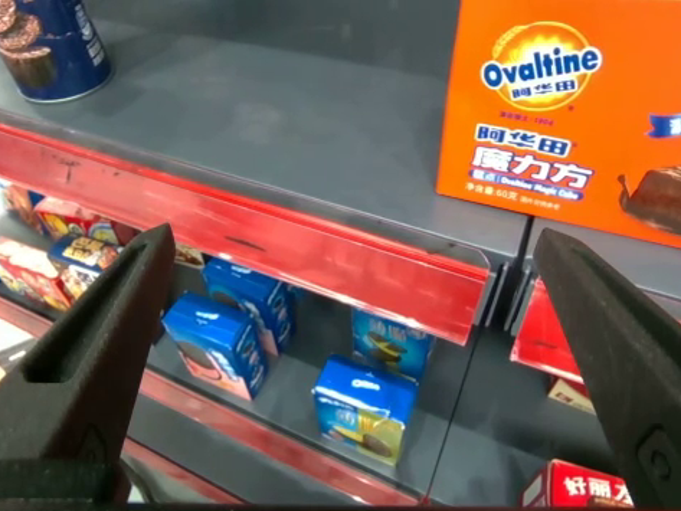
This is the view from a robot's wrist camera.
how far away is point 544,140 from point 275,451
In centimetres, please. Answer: 51.0 cm
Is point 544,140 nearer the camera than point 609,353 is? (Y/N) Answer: N
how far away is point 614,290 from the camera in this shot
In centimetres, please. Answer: 10.1 cm
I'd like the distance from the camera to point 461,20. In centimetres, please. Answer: 18.3 cm
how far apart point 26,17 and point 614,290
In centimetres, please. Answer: 34.8 cm
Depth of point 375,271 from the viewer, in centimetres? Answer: 24.0 cm
